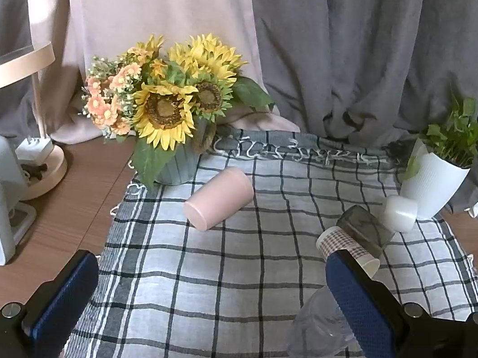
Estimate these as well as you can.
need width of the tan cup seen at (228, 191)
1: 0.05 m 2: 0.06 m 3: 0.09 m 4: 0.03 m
2
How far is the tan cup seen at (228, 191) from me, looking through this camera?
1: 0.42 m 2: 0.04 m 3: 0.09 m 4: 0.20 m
1
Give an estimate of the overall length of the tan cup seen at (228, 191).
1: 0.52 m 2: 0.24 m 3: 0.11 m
3
